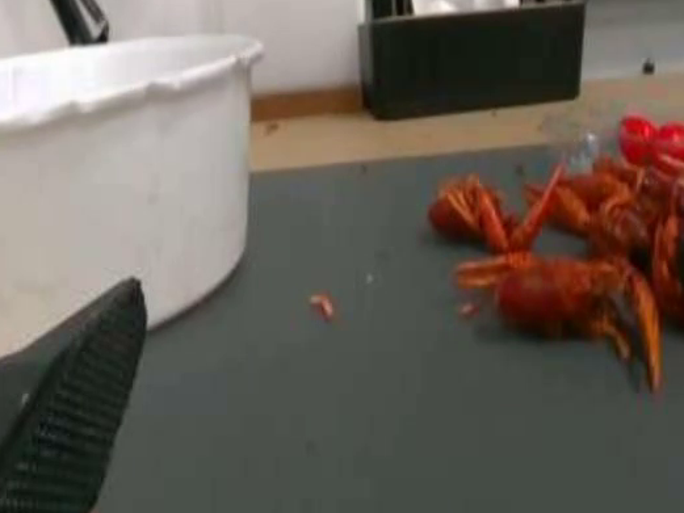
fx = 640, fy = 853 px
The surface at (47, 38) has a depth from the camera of 29.0 inches.
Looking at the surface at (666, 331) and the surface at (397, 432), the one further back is the surface at (666, 331).
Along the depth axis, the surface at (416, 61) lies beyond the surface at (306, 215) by 8.4 inches.
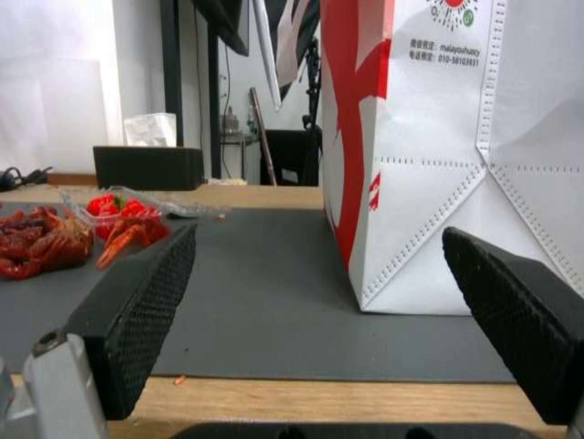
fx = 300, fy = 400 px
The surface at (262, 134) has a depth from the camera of 102.7 inches.
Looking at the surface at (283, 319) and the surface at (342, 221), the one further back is the surface at (342, 221).
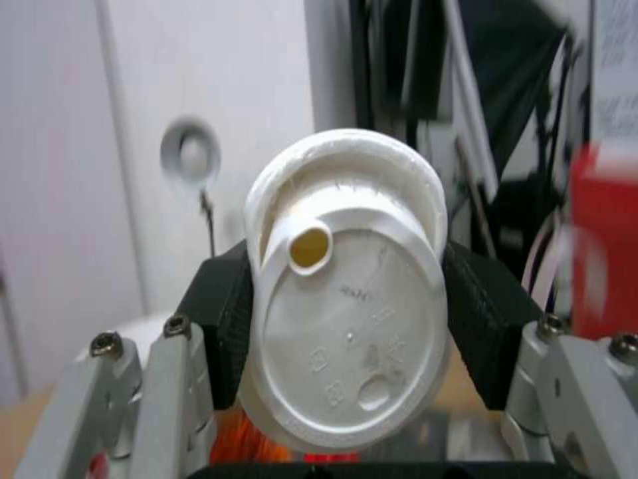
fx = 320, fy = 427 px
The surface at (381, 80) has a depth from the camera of 38.6 inches.
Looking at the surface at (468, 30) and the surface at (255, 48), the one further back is the surface at (468, 30).
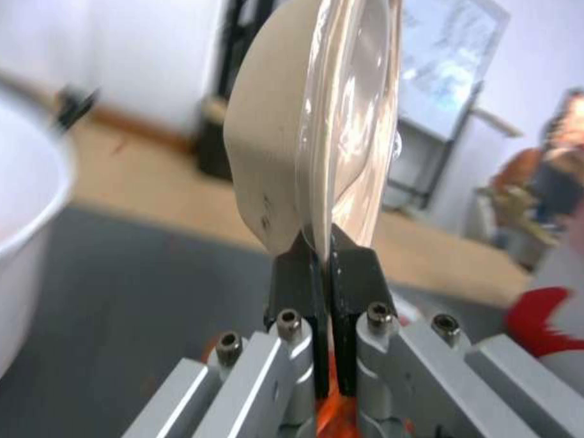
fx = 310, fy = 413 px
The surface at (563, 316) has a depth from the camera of 17.9 inches.
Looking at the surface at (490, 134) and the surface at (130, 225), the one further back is the surface at (490, 134).
